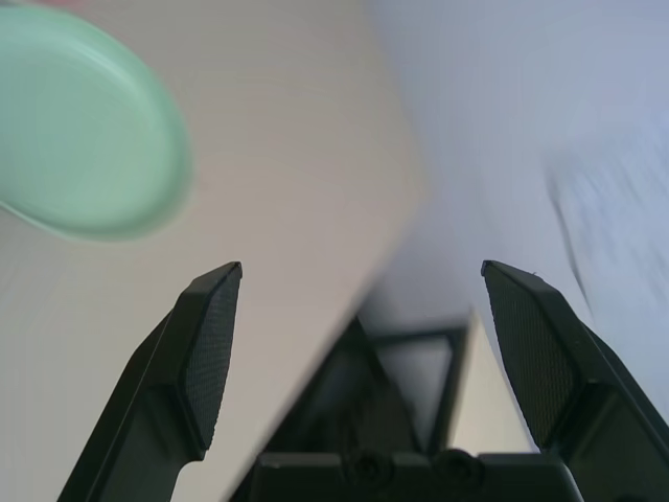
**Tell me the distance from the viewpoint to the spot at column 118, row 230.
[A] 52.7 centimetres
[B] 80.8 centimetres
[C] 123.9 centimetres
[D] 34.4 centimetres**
[D]

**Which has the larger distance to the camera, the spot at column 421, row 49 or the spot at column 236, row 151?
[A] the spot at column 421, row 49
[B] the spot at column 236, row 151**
[A]

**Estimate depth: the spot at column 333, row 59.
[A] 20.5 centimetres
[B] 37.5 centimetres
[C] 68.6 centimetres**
[C]

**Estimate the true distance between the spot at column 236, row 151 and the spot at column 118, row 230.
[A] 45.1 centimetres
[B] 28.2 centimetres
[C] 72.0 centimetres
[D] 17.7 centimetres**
[D]

